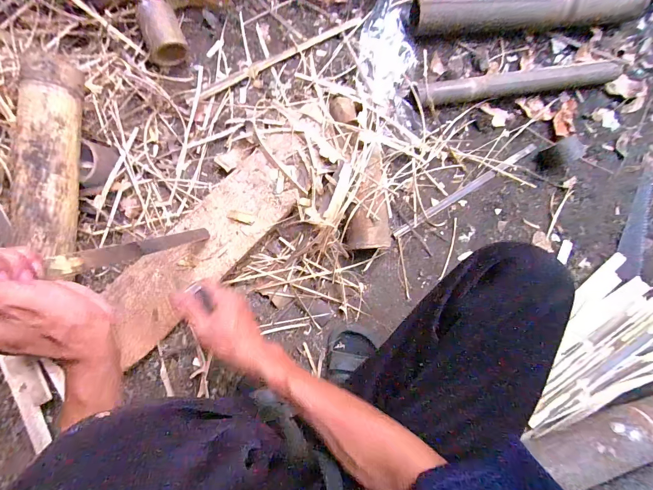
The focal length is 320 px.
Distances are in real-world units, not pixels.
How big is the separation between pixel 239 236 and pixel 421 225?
0.365 meters

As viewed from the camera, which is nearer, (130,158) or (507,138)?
(130,158)

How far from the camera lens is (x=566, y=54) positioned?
0.732 m

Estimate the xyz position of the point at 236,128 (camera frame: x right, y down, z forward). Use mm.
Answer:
(-172, -224, 606)

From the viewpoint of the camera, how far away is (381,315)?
2.081 feet

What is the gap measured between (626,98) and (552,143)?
0.250 metres

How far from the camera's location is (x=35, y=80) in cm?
45.4

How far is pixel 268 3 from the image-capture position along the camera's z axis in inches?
25.14

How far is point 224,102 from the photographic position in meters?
0.615

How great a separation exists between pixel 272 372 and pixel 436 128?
0.579 metres

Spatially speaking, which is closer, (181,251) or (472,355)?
(472,355)

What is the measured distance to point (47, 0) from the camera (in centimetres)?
58.6

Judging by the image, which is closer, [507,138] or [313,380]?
[313,380]

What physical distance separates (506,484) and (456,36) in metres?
0.778

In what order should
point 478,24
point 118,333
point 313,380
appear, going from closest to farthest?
point 313,380
point 118,333
point 478,24

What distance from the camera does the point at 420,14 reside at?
0.628 metres

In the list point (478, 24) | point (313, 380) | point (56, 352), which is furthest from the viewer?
point (478, 24)

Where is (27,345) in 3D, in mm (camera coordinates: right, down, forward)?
(-211, 71, 223)

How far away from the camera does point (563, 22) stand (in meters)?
0.725

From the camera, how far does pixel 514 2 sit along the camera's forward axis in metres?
0.687

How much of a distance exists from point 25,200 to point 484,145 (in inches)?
32.56

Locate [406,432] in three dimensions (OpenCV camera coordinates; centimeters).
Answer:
(8.5, 20.0, 33.7)

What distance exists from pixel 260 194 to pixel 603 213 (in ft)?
2.547
